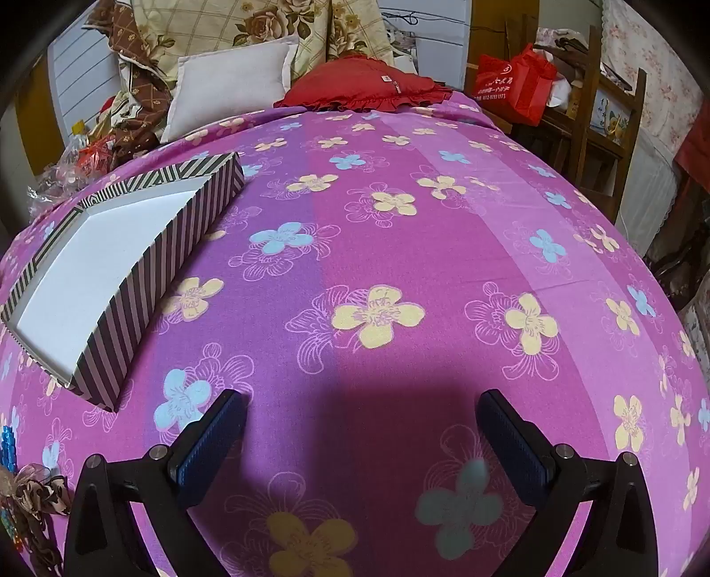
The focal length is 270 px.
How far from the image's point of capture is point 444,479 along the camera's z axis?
9.4 centimetres

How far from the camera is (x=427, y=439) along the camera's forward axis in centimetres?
10.5

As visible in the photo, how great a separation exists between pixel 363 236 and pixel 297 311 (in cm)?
7.2

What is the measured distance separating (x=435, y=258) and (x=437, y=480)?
12.8cm

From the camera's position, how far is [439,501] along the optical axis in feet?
0.29

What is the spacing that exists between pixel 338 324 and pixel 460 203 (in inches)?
6.24

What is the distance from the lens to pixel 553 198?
23.7cm

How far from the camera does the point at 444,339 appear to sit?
5.24 inches

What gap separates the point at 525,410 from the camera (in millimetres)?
109

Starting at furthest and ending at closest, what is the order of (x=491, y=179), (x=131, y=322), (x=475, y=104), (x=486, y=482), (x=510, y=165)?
(x=475, y=104) → (x=510, y=165) → (x=491, y=179) → (x=131, y=322) → (x=486, y=482)

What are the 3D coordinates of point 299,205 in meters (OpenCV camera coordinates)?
(-0.047, -0.089, 0.206)

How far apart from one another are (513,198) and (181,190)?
1.105 ft

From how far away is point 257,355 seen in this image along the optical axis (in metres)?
0.13

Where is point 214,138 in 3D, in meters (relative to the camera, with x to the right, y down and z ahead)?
(-0.245, -0.305, 0.351)

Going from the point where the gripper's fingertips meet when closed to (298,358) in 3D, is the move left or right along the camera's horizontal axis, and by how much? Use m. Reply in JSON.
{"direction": "left", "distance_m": 0.029}

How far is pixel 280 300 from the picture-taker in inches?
5.85

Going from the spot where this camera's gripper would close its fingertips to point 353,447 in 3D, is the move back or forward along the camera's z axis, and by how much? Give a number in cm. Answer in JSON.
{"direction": "back", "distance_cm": 2.6}

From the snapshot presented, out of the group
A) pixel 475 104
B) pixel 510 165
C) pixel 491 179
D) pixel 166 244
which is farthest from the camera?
pixel 475 104

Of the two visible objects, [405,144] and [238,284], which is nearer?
[238,284]

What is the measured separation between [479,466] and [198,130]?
2.946ft

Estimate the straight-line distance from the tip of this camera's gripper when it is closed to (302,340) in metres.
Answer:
0.04

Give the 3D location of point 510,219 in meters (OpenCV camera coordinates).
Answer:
(0.133, -0.083, 0.200)

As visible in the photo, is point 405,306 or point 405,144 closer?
point 405,306

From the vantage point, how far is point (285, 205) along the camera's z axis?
207mm

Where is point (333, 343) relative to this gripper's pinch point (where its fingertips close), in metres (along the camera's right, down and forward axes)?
(-0.012, -0.023, 0.003)

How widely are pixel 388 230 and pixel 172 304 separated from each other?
15.5 centimetres

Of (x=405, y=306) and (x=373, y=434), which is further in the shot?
(x=405, y=306)
